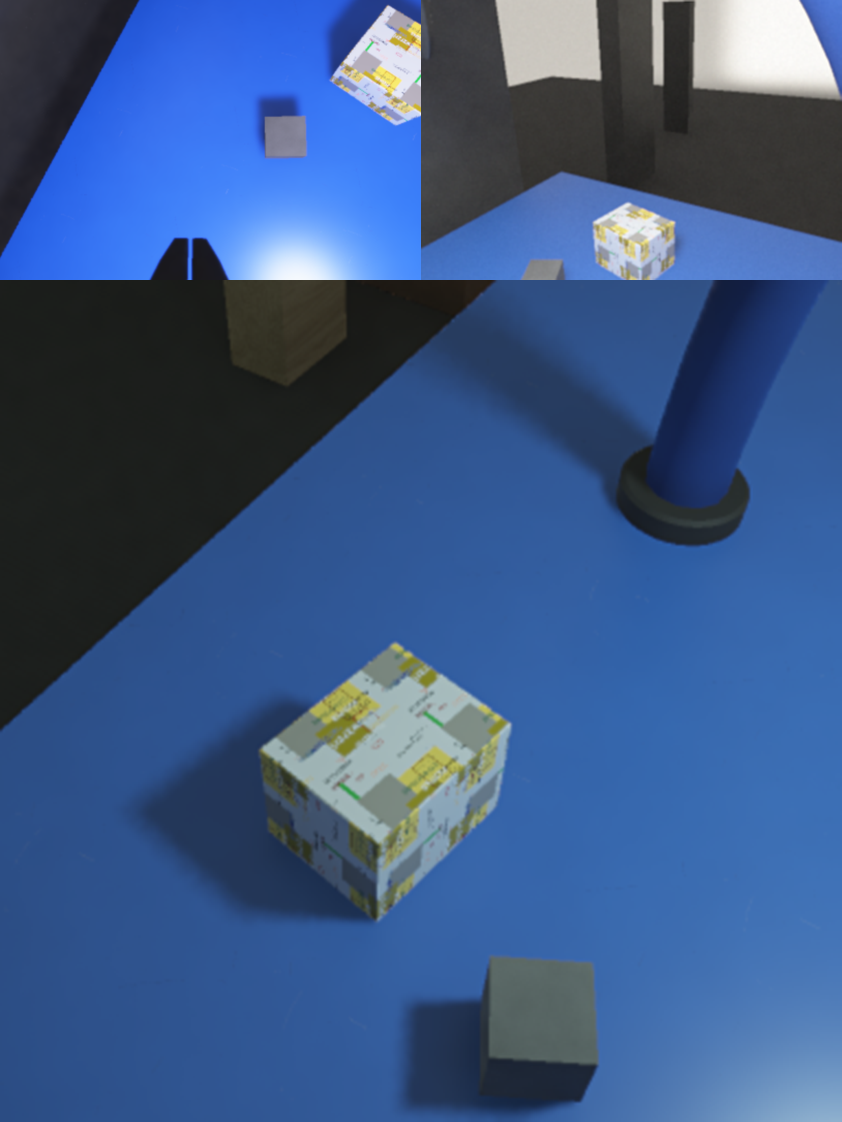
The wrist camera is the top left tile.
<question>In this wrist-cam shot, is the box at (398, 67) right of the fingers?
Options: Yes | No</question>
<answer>Yes</answer>
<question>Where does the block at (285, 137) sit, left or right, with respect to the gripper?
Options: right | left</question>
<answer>right</answer>
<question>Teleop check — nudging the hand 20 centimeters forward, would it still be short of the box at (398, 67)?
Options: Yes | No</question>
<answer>Yes</answer>
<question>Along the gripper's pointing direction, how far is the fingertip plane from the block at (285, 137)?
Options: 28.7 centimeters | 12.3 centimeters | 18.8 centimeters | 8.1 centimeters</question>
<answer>28.7 centimeters</answer>
